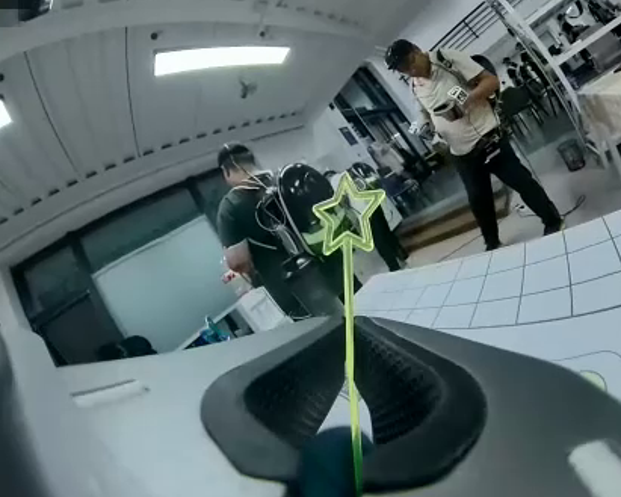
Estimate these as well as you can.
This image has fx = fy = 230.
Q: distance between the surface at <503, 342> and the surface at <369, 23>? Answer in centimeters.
Roughly 344.5 cm

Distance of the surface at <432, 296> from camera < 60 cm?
Yes

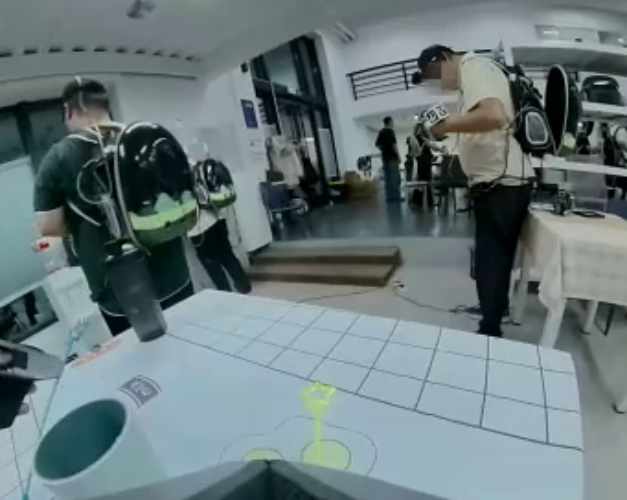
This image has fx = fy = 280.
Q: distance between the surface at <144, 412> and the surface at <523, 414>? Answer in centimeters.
Roughly 45.6 cm

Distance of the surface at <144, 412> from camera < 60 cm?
Yes

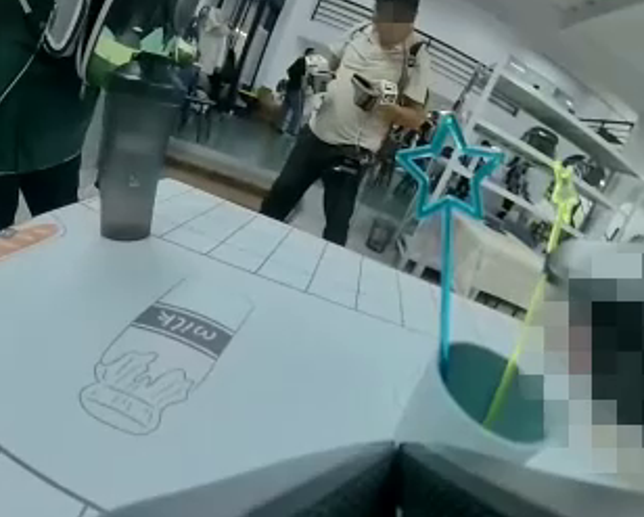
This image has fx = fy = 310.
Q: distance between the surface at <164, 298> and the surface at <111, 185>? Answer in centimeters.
Roughly 15.2 cm

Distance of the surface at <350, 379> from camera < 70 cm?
Yes

